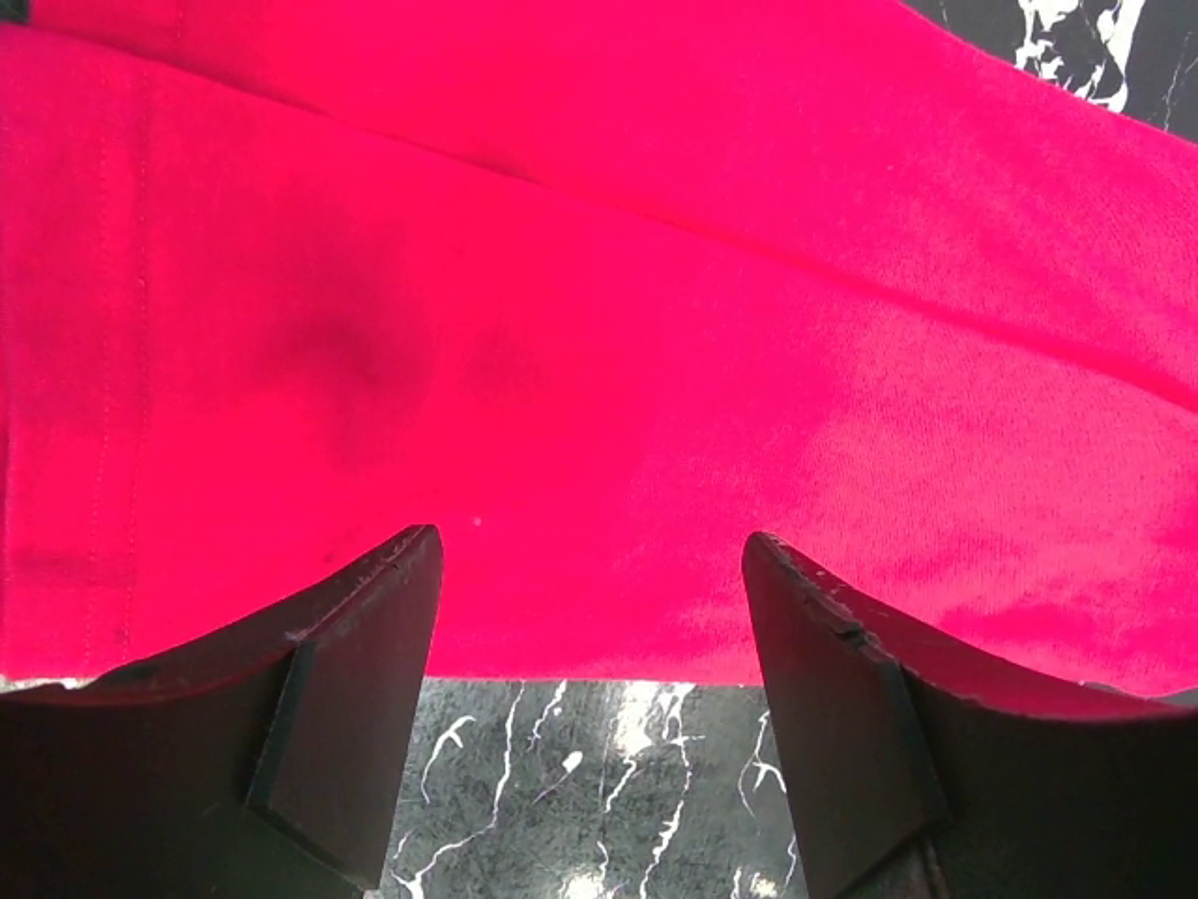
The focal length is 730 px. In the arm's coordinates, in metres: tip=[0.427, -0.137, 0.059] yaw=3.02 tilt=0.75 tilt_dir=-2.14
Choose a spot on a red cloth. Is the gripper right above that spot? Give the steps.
Red cloth: at (609, 291)
Spot straight below the gripper: (533, 499)
Gap right in the image ≈ 0.020 m
Gap up in the image ≈ 0.052 m
Image right, in the arm's axes = (cos(yaw), sin(yaw)) = (cos(3.02), sin(3.02)) = (-0.993, 0.121)
Image up, in the arm's axes = (-sin(yaw), cos(yaw)) = (-0.121, -0.993)
Move = gap right × image right + gap up × image up = 0.020 × (-0.993, 0.121) + 0.052 × (-0.121, -0.993) = (-0.026, -0.049) m
New position = tip + move = (0.427, -0.137) + (-0.026, -0.049) = (0.401, -0.186) m
Length of the move = √((-0.026)² + (-0.049)²) = 0.055 m
Lined up (within 0.02 m)? 0.055 ≥ 0.02, so no
